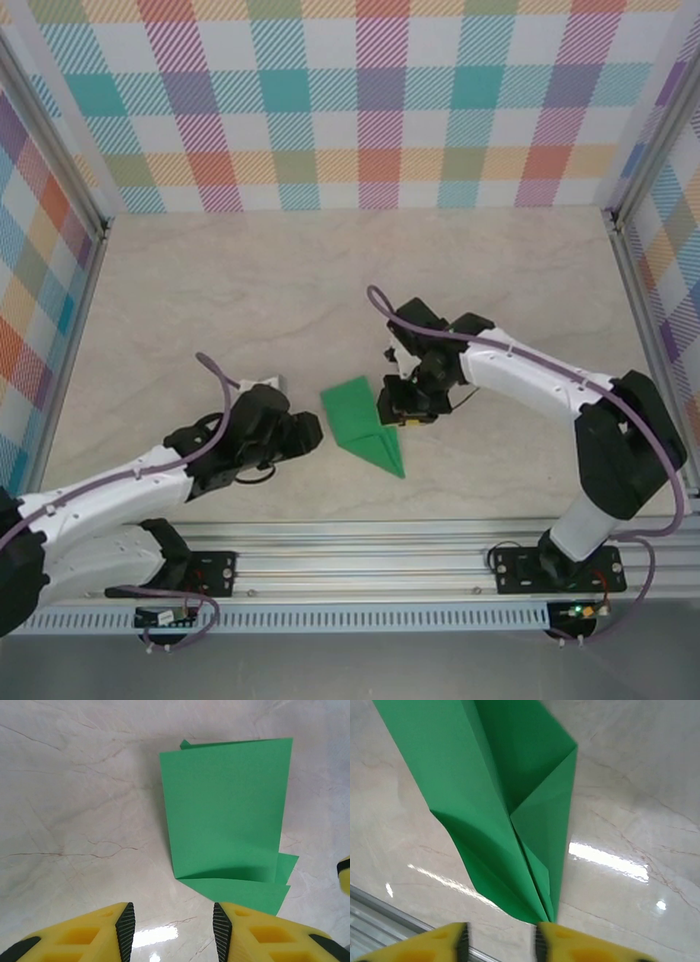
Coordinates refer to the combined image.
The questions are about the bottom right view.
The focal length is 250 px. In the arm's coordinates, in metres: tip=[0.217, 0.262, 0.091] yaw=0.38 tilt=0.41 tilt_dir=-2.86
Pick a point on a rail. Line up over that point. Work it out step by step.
Rail: at (363, 903)
Going straight down, the gripper lands at: (543, 859)
Error right in the image ≈ -0.216 m
Error up in the image ≈ -0.111 m
Image right, in the arm's axes = (cos(yaw), sin(yaw)) = (cos(0.38), sin(0.38)) = (0.929, 0.371)
Image up, in the arm's axes = (-sin(yaw), cos(yaw)) = (-0.371, 0.929)
Move = error right × image right + error up × image up = -0.216 × (0.929, 0.371) + (-0.111) × (-0.371, 0.929) = (-0.159, -0.183) m
New position = tip + move = (0.217, 0.262) + (-0.159, -0.183) = (0.058, 0.079) m
Distance to move = √((-0.159)² + (-0.183)²) = 0.242 m
Lined up before the move (within 0.02 m)? 0.242 ≥ 0.02, so no
